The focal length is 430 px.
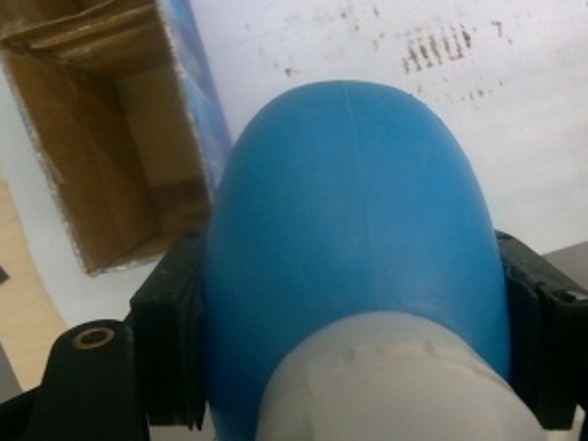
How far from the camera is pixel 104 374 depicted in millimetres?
61

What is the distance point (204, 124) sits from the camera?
0.295 metres

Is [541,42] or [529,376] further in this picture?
[541,42]

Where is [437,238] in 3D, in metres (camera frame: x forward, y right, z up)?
(0.075, 0.025, -0.003)

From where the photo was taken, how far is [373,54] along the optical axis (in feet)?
1.411

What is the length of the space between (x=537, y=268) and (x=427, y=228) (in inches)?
1.06

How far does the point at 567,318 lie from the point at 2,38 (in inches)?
12.71

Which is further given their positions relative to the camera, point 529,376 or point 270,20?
point 270,20

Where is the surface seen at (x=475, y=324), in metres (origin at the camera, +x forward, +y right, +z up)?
(0.074, 0.032, -0.018)

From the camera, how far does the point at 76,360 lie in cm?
6.4

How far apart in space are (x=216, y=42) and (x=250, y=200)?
1.275 feet

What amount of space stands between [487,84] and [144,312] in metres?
0.453

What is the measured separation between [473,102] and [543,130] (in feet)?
0.265

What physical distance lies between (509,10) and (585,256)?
98.5 centimetres

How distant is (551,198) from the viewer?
455 millimetres

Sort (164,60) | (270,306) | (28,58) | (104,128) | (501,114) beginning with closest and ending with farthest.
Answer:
(270,306)
(28,58)
(104,128)
(164,60)
(501,114)

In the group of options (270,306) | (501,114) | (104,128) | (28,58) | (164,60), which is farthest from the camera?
(501,114)

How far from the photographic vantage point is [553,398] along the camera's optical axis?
0.250 feet

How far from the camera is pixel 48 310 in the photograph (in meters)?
0.473

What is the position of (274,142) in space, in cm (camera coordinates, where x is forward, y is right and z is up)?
(8.5, -0.4, 1.5)

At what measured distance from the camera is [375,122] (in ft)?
0.276

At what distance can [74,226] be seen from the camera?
285 millimetres

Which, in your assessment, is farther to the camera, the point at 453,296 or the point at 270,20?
the point at 270,20
